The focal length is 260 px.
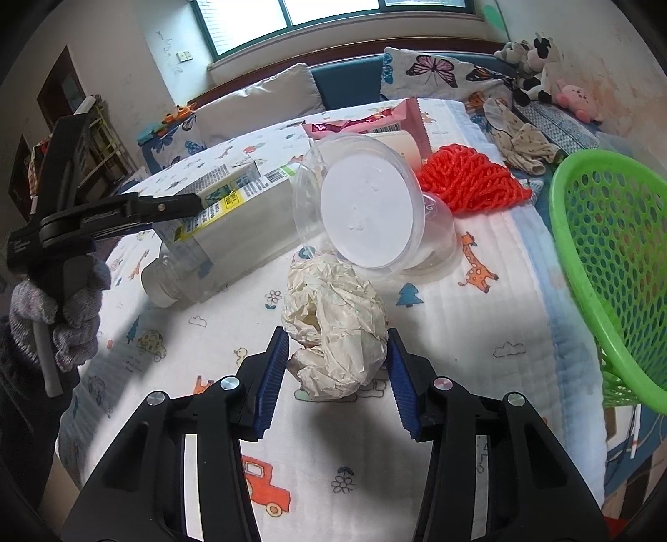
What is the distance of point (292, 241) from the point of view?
0.680 feet

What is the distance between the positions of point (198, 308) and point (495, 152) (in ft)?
1.129

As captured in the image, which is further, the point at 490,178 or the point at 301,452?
the point at 490,178

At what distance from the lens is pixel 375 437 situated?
0.108 m

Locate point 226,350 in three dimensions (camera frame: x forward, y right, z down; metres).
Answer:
(0.160, -0.075, 0.056)

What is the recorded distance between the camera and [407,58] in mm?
757

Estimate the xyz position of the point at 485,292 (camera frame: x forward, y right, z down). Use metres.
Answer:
(0.140, 0.093, 0.014)

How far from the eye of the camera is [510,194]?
6.37 inches

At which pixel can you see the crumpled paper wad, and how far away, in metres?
[333, 324], 0.093 metres

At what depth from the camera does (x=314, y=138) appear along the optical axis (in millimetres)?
237

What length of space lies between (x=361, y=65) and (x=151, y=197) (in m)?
1.130

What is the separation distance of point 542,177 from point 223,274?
90.2 cm

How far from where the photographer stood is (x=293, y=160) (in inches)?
12.55

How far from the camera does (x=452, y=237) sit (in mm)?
162

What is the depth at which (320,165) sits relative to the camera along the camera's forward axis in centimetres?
17.0

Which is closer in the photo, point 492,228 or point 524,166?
point 492,228

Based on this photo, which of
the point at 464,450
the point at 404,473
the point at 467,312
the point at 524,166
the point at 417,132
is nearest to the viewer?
the point at 464,450

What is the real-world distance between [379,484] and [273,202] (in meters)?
0.188

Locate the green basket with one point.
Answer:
[604,233]
